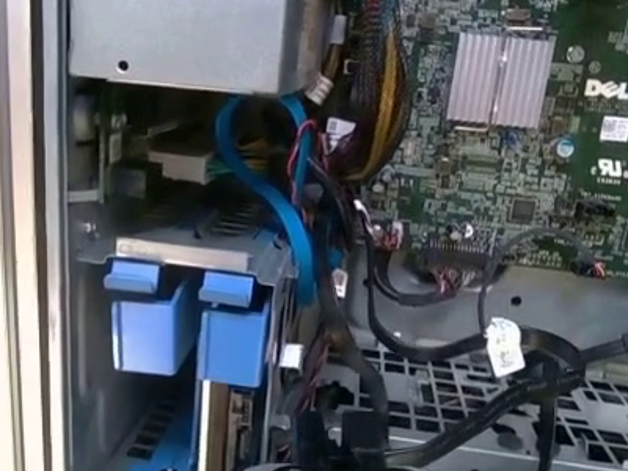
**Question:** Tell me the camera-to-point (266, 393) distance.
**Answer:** Depth: 221 mm.

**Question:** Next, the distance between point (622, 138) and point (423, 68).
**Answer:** They're about 102 mm apart.

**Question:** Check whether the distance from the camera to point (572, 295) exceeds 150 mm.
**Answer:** yes

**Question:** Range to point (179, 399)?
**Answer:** 315 mm.

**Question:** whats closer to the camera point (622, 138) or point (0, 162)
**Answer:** The nearer one is point (622, 138).

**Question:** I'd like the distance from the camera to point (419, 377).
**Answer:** 328 mm, roughly.

